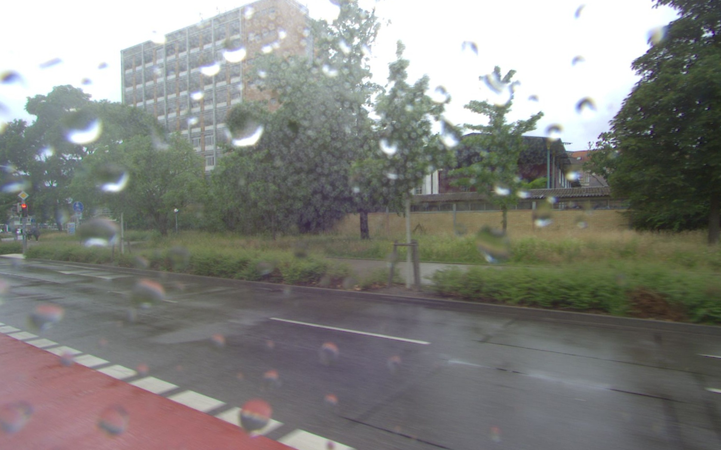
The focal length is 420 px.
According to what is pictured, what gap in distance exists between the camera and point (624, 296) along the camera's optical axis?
24.5ft

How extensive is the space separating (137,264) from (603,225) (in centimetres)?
2584

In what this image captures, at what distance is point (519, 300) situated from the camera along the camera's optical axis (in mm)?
8385

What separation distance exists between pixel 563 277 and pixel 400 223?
24501mm

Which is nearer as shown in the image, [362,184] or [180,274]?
[180,274]

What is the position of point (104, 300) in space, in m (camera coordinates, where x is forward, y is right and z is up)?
(9.21, -5.75, -1.62)

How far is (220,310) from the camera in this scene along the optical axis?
8158mm

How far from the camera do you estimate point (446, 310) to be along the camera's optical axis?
28.7 feet

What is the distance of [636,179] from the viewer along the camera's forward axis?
62.4 feet

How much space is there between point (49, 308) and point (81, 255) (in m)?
13.3

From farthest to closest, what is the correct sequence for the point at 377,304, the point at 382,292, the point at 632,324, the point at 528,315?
the point at 382,292 > the point at 377,304 > the point at 528,315 > the point at 632,324

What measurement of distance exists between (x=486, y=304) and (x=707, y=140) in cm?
1213

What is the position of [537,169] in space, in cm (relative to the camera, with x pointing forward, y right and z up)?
(5024, 2052, 618)

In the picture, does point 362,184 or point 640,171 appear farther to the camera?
point 362,184

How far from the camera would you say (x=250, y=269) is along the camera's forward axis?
496 inches

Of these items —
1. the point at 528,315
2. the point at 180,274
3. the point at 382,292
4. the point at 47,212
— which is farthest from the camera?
the point at 47,212

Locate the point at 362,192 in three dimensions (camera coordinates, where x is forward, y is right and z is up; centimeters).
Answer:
(2158, 8, 160)

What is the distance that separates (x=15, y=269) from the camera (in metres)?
15.7

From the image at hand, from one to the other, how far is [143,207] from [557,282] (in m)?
35.0

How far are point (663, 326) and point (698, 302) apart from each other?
0.64 metres

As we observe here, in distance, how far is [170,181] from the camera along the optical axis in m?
32.2

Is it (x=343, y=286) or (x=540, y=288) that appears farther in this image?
(x=343, y=286)

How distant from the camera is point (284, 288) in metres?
11.4
